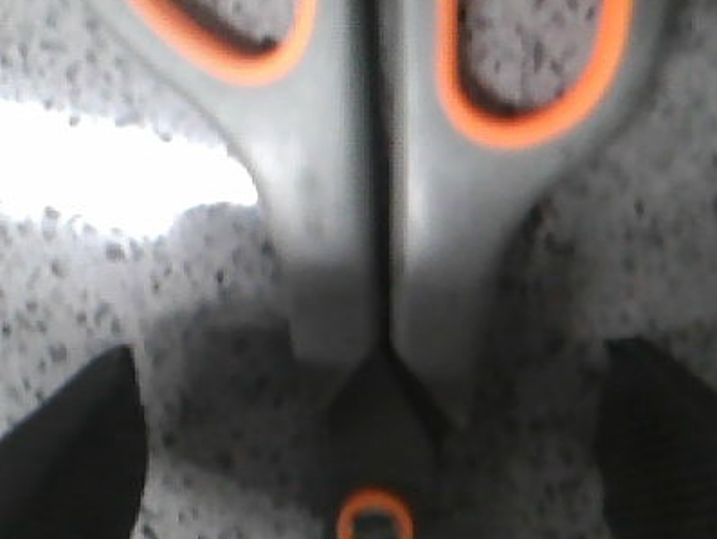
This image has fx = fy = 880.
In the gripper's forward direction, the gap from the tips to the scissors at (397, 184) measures 0.009 m.
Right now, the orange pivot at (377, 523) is 0.018 m from the gripper tips.
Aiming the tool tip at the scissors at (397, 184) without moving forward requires 0.002 m to the right and 0.029 m up.
